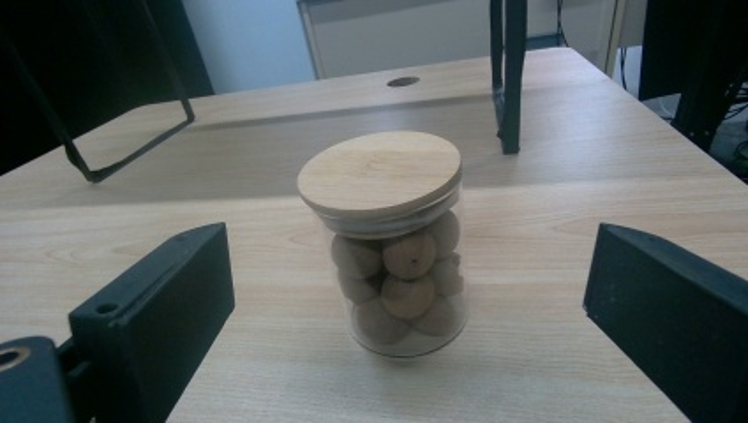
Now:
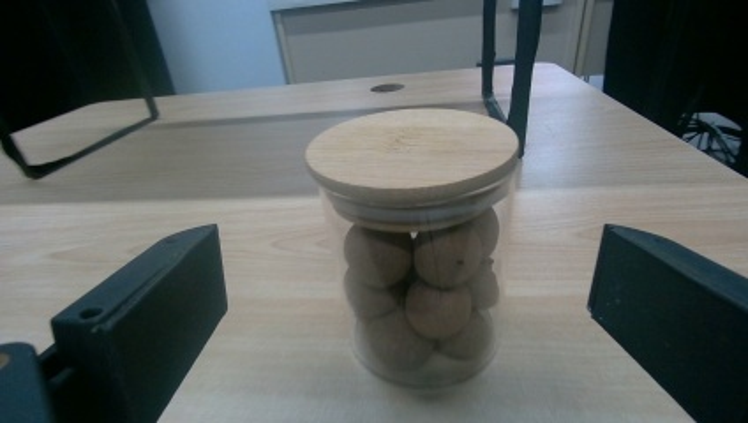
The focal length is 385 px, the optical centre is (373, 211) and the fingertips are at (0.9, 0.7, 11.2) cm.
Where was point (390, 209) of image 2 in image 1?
[357, 224]
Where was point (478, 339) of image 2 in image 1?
[444, 319]
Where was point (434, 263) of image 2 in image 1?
[396, 261]
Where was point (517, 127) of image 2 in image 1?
[510, 127]
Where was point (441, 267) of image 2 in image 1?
[401, 264]
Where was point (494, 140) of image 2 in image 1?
[442, 164]
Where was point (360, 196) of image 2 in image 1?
[333, 215]
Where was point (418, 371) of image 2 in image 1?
[397, 344]
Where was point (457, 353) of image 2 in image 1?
[427, 330]
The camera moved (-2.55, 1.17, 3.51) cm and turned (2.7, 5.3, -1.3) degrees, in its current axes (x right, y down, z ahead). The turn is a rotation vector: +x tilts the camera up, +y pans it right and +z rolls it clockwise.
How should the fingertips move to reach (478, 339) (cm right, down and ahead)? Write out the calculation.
Same point in image 1: (444, 319)
Lens distortion: small
Without the rotation = (444, 319) rotated by (-2.7, -5.3, 1.3) degrees = (406, 339)
Disparity in x = 406 - 478 = -72 px
Pixels from centre = 406 - 373 = 33 px
Depth = (focal length * move right - pixels from centre * move ahead) / disparity = (385 * (-2.55) - 33 * 3.51) / (-72) = (-981.75 - 115.83) / (-72) = -1097.58 / (-72) = 15.2 cm
Right of the camera = (x - centre x) * depth / focal length = (478 - 373) * 15.2 / 385 = 4.1 cm
Down from the camera = (y - centre y) * depth / focal length = (339 - 211) * 15.2 / 385 = 5.1 cm
From the fingertips = (right, down, depth) - fingertips = (4.1, 5.1, 15.2) - (0.9, 0.7, 11.2) = (3.2, 4.4, 4.0) cm
Is that point where the fingertips would close? no
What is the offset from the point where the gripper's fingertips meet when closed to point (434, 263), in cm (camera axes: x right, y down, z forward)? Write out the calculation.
Same point in image 1: (396, 261)
Lens distortion: small
Without the rotation = (396, 261) rotated by (-2.7, -5.3, 1.3) degrees = (359, 280)
Disparity in x = 359 - 434 = -75 px
Pixels from centre = 359 - 373 = -14 px
Depth = (focal length * move right - pixels from centre * move ahead) / disparity = (385 * (-2.55) - (-14) * 3.51) / (-75) = (-981.75 - (-49.14)) / (-75) = -932.61 / (-75) = 12.4 cm
Right of the camera = (x - centre x) * depth / focal length = (434 - 373) * 12.4 / 385 = 2.0 cm
Down from the camera = (y - centre y) * depth / focal length = (263 - 211) * 12.4 / 385 = 1.7 cm
From the fingertips = (right, down, depth) - fingertips = (2.0, 1.7, 12.4) - (0.9, 0.7, 11.2) = (1.1, 1.0, 1.2) cm
Is that point where the fingertips would close? maybe
